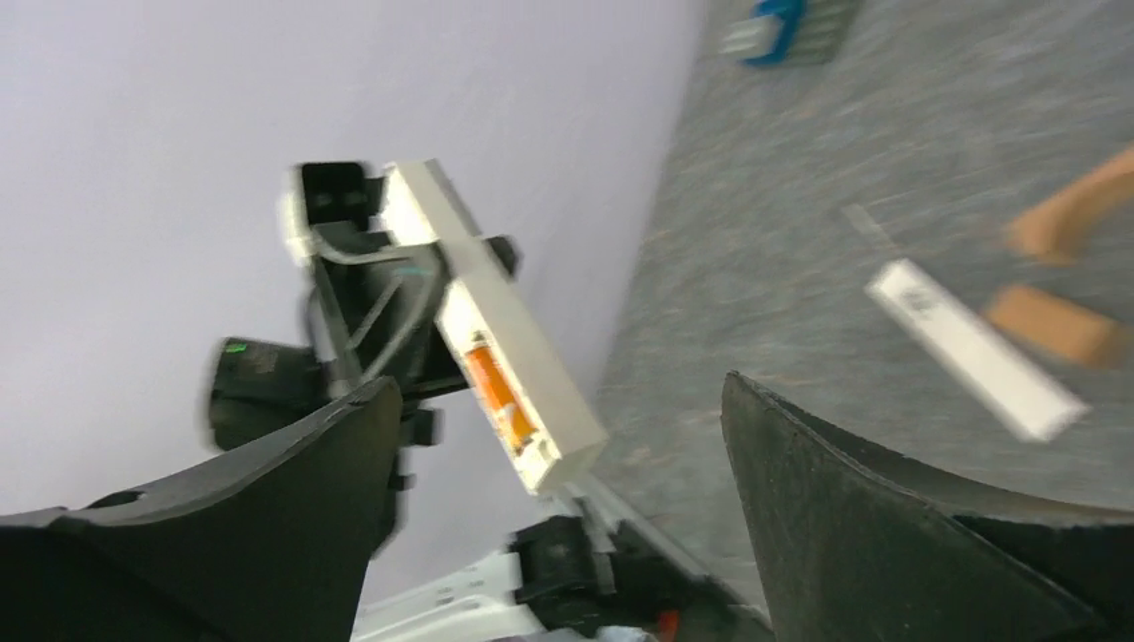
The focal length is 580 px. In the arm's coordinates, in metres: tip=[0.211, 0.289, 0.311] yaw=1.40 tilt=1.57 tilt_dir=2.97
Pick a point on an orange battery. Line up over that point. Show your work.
Orange battery: pixel (510, 417)
Going straight down, the gripper lands: right of the image
Offset right in the image ≈ -0.053 m
Offset up in the image ≈ 0.021 m
Image right, in the arm's axes = (cos(yaw), sin(yaw)) = (cos(1.40), sin(1.40)) = (0.170, 0.985)
Image up, in the arm's axes = (-sin(yaw), cos(yaw)) = (-0.985, 0.170)
Move = offset right * image right + offset up * image up = -0.053 * (0.170, 0.985) + 0.021 * (-0.985, 0.170) = (-0.030, -0.049) m
New position = tip + move = (0.211, 0.289) + (-0.030, -0.049) = (0.181, 0.240) m
Length of the move = sqrt((-0.030)^2 + (-0.049)^2) = 0.057 m
Lined up before the move (within 0.02 m)? 0.057 >= 0.02, so no
